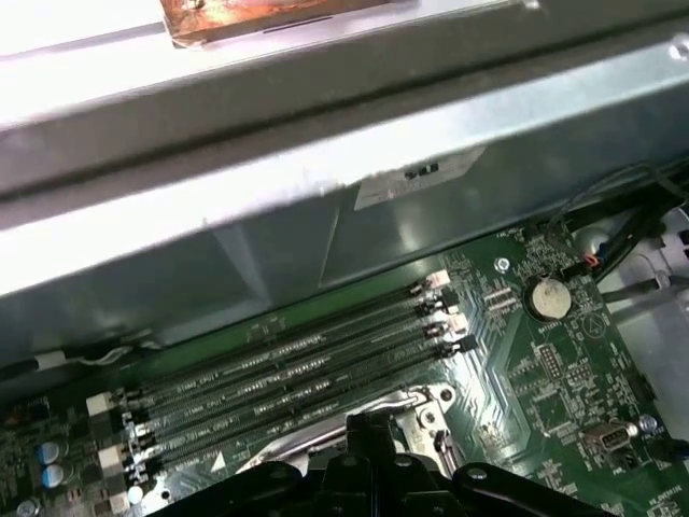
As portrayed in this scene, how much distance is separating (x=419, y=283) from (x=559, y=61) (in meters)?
0.141

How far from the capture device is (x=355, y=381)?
190 mm

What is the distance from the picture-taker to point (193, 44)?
0.243 meters

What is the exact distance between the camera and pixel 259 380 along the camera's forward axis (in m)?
0.186

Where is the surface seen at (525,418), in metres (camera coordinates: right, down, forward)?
(0.084, 0.071, 0.195)

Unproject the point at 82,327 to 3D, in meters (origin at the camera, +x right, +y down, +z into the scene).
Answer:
(-0.075, 0.018, 0.122)

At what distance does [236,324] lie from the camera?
186mm

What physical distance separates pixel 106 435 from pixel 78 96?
0.178m

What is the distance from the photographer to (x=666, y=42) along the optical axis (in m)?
0.063

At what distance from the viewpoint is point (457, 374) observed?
0.197m

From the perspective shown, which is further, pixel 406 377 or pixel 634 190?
pixel 634 190

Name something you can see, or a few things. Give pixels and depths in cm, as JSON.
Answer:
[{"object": "case wall", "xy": [324, 194], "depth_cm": 5.4}, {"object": "coin battery", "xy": [546, 298], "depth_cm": 20.4}]

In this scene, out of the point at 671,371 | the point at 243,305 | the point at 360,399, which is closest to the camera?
the point at 243,305

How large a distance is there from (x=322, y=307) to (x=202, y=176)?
0.149m

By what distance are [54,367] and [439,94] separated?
158 millimetres

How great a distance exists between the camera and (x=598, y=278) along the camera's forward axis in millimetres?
228

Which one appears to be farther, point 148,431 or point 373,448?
point 148,431

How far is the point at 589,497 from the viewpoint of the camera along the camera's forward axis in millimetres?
190
